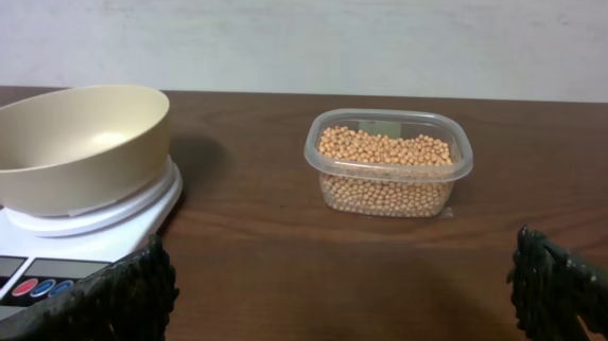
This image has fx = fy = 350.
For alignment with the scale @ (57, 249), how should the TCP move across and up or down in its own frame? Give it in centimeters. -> left by 23.2 and down by 12.2
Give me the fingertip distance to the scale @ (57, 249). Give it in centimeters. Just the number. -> 30.2
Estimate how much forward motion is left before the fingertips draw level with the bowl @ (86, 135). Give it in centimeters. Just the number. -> 27.2
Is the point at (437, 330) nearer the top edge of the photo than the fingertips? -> no
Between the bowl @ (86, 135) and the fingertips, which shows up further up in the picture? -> the bowl @ (86, 135)
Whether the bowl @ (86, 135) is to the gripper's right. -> no
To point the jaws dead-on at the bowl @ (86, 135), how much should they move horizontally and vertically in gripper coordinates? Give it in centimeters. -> left by 27.5 and down by 7.0
